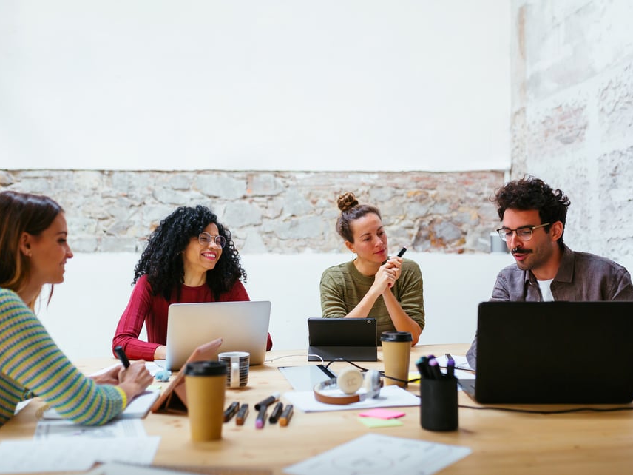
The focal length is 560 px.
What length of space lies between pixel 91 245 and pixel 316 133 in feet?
5.66

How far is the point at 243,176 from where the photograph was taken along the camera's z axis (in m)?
3.87

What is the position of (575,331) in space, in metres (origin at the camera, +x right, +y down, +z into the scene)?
(0.64, 0.23, 1.36)

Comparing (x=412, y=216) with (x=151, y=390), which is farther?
(x=412, y=216)

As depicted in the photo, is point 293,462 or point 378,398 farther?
point 378,398

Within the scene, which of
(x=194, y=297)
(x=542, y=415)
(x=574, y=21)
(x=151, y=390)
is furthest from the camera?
(x=574, y=21)

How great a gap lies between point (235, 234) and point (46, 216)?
2.40 metres

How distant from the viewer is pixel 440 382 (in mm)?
1211

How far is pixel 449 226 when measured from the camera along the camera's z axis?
4.01m

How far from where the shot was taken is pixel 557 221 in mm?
2208

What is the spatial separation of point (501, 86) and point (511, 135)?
36 cm

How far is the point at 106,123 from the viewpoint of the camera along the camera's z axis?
12.4ft

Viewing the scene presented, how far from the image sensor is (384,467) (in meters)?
1.00

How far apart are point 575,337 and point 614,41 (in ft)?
7.79

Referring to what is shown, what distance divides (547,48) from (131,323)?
3.14 meters

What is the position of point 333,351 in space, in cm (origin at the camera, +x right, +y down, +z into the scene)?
(6, 44, 213)

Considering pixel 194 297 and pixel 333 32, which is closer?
pixel 194 297

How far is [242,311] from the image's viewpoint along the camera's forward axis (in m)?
1.87

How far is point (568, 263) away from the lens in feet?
6.95

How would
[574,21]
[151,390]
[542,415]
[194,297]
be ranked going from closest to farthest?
[542,415] < [151,390] < [194,297] < [574,21]

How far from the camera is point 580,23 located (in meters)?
3.37

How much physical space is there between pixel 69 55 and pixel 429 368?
3.53m

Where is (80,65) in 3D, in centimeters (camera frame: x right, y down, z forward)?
(-160, -117, 377)
